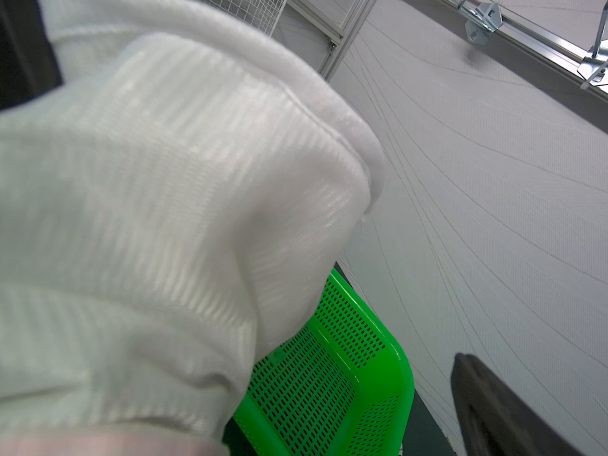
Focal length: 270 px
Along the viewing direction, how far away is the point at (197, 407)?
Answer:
The point at (197, 407) sits about 8.2 cm away.
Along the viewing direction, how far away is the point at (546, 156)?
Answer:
The point at (546, 156) sits about 40.9 cm away.
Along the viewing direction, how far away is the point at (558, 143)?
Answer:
The point at (558, 143) sits about 39.6 cm away.
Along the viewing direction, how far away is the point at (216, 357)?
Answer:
The point at (216, 357) sits about 8.9 cm away.
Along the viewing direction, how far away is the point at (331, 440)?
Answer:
The point at (331, 440) sits about 42.2 cm away.
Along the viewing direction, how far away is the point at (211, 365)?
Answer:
The point at (211, 365) sits about 8.7 cm away.
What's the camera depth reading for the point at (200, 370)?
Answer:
Approximately 8.4 cm.
